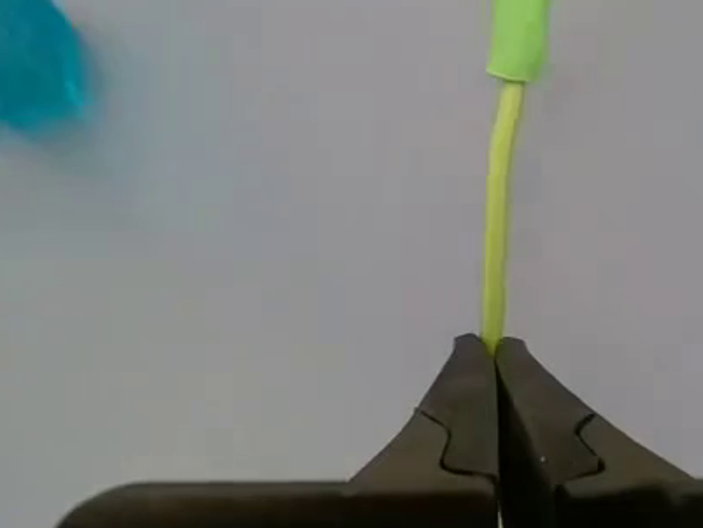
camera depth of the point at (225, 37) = 24.8 centimeters.
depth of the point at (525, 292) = 19.4 centimeters.
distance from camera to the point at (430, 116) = 21.3 centimeters.
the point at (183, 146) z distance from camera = 25.0 centimeters.
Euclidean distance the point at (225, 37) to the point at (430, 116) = 9.7 centimeters.
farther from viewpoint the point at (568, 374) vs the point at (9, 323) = The point at (9, 323).
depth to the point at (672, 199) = 18.0 centimeters.
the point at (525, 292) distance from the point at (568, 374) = 3.2 centimeters.
